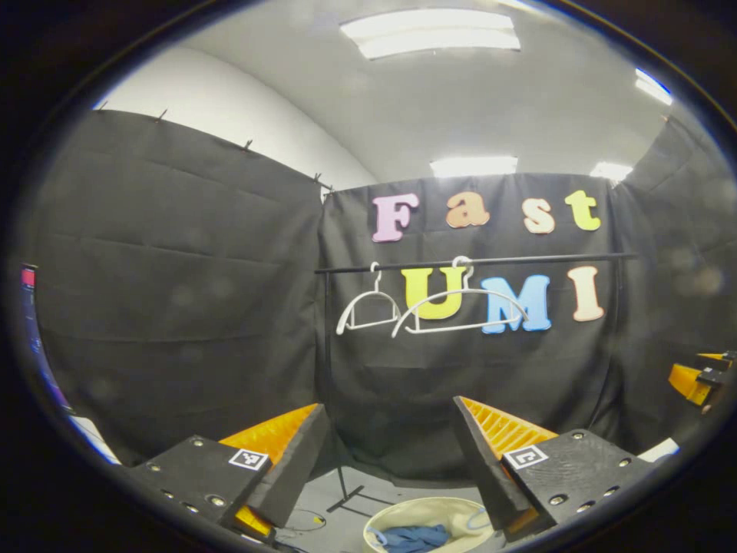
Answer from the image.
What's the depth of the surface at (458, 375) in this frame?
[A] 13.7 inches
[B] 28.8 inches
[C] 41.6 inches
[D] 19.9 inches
C
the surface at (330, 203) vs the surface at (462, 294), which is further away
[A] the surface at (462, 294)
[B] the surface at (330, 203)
B
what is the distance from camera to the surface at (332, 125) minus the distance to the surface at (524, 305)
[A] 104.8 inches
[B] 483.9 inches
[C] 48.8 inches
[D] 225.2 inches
C
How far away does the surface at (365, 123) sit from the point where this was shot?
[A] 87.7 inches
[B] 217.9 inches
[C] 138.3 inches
A
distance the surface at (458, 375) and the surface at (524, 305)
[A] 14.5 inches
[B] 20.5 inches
B
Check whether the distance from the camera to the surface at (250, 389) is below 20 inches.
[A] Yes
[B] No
B
